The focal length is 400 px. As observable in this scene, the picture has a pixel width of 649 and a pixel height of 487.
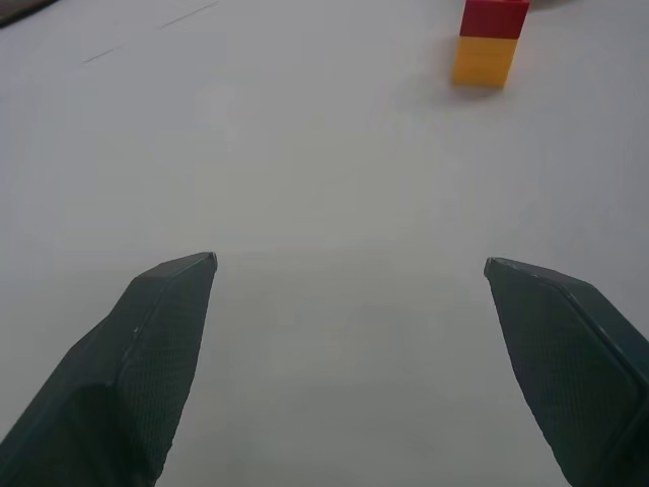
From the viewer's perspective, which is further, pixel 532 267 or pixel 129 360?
pixel 532 267

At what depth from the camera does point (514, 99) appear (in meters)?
0.206

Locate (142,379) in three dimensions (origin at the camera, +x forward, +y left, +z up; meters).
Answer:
(0.062, 0.028, -0.021)

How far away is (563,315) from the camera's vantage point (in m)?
0.071

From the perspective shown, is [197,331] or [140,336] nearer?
[140,336]

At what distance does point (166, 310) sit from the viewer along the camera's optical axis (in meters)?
0.070

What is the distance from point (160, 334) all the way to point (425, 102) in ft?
0.622

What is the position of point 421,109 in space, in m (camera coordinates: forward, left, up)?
(0.210, -0.051, 0.072)

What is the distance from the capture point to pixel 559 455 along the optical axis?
0.070m

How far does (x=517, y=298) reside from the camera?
8.5 centimetres

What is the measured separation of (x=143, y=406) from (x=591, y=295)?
79 mm

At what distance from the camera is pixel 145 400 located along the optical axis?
0.208 ft

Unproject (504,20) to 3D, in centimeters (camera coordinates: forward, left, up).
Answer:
(18.6, -8.5, 10.6)

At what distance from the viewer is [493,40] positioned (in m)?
0.193

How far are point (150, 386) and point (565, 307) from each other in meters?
0.073

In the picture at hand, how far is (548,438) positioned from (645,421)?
0.068 ft

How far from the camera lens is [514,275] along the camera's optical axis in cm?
8.5

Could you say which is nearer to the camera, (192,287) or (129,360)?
(129,360)

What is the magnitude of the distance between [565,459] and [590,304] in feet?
0.089

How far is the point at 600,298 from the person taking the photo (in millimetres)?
70
